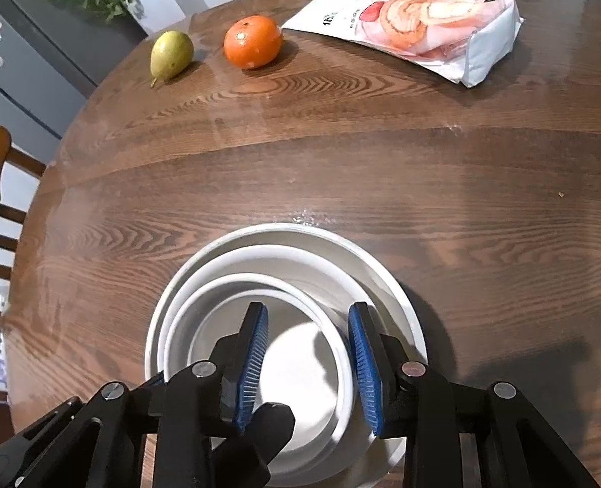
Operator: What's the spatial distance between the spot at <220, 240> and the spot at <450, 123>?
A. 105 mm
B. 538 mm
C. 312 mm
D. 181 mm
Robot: D
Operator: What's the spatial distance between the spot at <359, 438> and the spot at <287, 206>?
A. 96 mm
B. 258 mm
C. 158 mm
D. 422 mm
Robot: C
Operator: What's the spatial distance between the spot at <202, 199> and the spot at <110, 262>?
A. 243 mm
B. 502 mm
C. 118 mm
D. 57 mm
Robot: C
